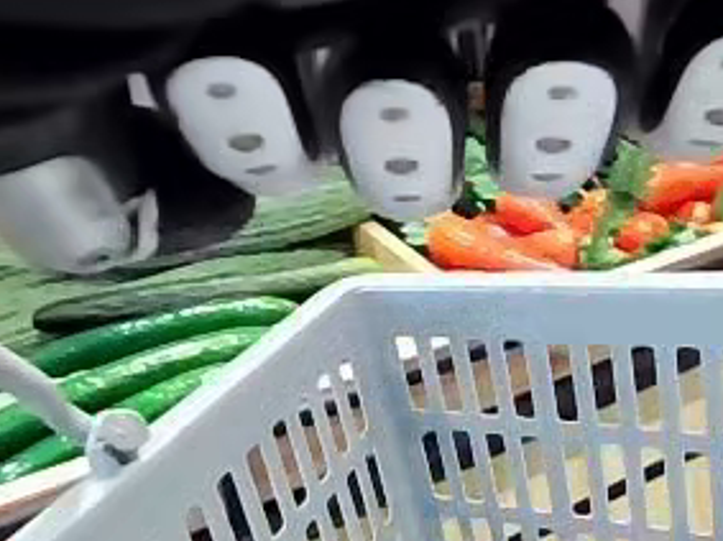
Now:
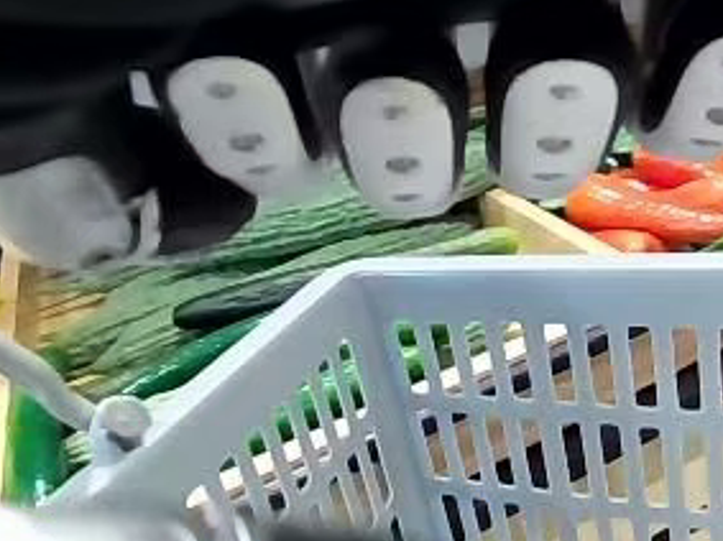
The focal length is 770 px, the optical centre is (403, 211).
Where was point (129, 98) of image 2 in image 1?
on the gripper
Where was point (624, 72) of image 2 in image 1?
on the gripper
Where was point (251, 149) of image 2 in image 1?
on the gripper
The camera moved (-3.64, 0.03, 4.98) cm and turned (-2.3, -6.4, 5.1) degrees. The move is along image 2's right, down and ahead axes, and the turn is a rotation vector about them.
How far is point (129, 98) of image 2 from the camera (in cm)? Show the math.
In image 1: it moves with the camera, so can't triangulate
Depth ~ 8.1 cm
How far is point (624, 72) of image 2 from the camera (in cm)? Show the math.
In image 1: it moves with the camera, so can't triangulate
Depth ~ 7.5 cm
